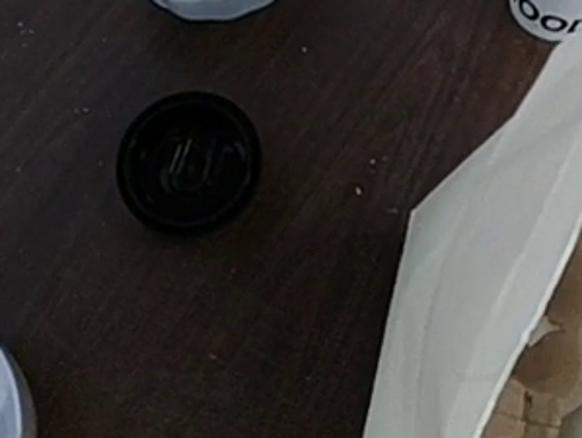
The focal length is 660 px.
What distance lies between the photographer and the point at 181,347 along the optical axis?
0.38 meters

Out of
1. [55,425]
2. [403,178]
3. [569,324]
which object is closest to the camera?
[569,324]

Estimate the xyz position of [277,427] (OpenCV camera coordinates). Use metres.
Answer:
(-0.010, 0.116, 0.357)

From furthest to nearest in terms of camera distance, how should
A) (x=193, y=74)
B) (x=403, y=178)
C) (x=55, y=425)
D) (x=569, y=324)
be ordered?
(x=193, y=74), (x=403, y=178), (x=55, y=425), (x=569, y=324)

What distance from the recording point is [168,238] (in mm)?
397

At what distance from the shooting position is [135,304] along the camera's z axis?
15.13 inches

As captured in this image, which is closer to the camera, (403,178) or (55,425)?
(55,425)

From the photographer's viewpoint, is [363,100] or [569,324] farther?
[363,100]

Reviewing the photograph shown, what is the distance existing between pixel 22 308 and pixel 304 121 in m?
0.21

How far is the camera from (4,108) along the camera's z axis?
433 mm

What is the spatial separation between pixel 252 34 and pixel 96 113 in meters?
0.12

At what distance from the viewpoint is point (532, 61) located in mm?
428

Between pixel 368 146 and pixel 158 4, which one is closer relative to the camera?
pixel 368 146

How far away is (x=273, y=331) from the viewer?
1.232 ft

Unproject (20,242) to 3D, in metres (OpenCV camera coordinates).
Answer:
(-0.174, 0.016, 0.400)

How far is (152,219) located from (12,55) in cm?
18.3

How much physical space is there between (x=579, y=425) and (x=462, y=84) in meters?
0.24

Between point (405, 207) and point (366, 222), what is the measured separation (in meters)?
0.03

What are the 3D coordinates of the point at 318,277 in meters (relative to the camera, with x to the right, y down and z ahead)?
(0.016, 0.034, 0.385)

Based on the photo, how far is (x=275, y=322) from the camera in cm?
37.8

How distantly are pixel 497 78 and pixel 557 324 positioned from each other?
186 millimetres

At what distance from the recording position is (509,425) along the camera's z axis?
297 millimetres

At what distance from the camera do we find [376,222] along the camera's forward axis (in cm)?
39.5
